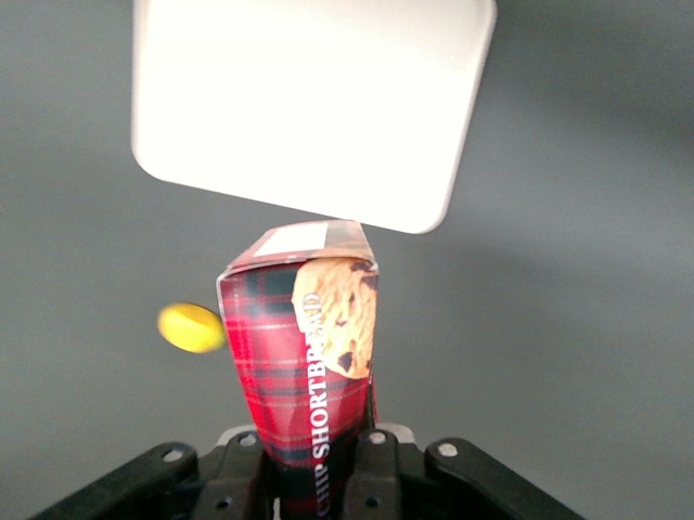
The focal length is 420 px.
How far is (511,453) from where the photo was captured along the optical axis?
57.4cm

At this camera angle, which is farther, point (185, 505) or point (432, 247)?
point (432, 247)

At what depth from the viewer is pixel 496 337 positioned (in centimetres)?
52.5

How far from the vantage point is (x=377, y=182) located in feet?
1.58

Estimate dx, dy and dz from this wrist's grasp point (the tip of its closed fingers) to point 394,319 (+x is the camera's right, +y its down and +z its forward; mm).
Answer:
(68, 15, 371)

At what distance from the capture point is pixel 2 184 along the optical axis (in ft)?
1.79

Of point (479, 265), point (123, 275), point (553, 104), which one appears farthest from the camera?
point (123, 275)

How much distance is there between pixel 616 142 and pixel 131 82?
1.778 feet

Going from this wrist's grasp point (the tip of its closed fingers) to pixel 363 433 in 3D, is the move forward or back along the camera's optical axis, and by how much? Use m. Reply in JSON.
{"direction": "back", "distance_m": 0.046}

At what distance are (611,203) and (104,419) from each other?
0.76 meters

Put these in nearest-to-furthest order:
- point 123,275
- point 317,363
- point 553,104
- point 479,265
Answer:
point 317,363
point 553,104
point 479,265
point 123,275

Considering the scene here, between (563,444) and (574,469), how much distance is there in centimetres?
4.4

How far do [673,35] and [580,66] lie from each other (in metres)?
0.09

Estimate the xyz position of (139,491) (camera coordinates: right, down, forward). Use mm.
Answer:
(-49, 52, 96)

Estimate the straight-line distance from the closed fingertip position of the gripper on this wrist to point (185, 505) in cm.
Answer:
6.5

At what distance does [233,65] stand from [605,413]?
24.41 inches

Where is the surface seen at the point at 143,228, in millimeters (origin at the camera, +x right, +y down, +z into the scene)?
(-266, -49, 539)

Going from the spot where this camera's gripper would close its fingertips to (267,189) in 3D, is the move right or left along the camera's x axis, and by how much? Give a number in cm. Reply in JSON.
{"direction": "left", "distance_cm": 8.7}

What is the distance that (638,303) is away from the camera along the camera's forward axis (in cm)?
49.0

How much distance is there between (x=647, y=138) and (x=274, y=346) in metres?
0.50

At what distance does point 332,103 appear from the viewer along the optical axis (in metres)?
0.46

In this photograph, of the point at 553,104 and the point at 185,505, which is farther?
the point at 553,104

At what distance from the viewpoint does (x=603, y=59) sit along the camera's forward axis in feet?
1.38

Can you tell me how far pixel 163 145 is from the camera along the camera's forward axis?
1.642 feet

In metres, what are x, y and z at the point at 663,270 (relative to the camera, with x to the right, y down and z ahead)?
(0.356, 0.005, 0.475)

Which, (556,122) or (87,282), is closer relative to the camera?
(556,122)

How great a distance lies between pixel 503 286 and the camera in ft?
1.65
